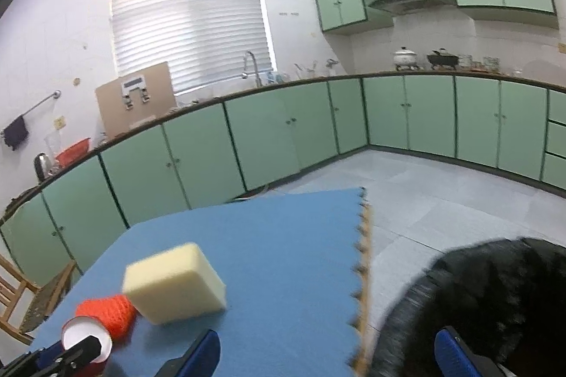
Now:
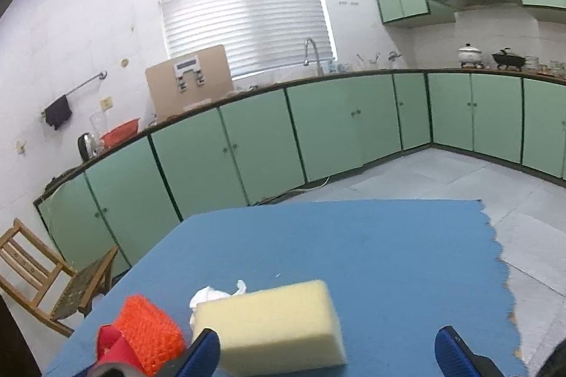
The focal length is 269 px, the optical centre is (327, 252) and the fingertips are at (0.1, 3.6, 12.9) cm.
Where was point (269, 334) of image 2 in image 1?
[158, 275]
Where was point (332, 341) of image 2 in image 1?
[202, 280]
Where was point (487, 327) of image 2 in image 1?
[332, 278]
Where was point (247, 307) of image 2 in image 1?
[149, 264]
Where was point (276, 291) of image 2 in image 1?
[168, 253]
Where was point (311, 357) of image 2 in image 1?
[195, 297]
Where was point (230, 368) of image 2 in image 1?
[147, 316]
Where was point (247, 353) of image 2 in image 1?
[148, 293]
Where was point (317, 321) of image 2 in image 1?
[188, 264]
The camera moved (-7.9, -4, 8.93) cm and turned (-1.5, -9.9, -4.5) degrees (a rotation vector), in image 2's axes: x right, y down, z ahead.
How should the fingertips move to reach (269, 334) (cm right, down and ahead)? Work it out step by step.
Same point in image 1: (158, 275)
Lens distortion: large, but it mostly cancels out here
With the camera's turn undone = (158, 275) rotated by (1.5, 9.9, 4.5) degrees = (216, 256)
Parallax in y = 256 - 334 = -78 px
Pixels from centre = 256 - 252 = 4 px
Depth = (focal length · move down - pixels from centre · move ahead) / parallax = (269 · (-4) - 4 · 8.93) / (-78) = (-1076 - 35.72) / (-78) = -1111.72 / (-78) = 14.3 cm
Right of the camera ≈ -3.3 cm
Down from the camera ≈ 4.6 cm
From the fingertips = (right, down, depth) - fingertips = (-3.3, 4.6, 14.3) - (0.1, 3.6, 12.9) = (-3.4, 1.0, 1.4) cm
If I closed now, would that point be between the fingertips? maybe
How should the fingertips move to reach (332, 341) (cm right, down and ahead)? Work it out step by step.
Same point in image 1: (202, 280)
Lens distortion: too large to triangulate
Depth ≈ 14.6 cm
Right of the camera ≈ 0.3 cm
Down from the camera ≈ 5.0 cm
From the fingertips = (right, down, depth) - fingertips = (0.3, 5.0, 14.6) - (0.1, 3.6, 12.9) = (0.2, 1.4, 1.7) cm
If I closed now, would that point be between the fingertips? maybe
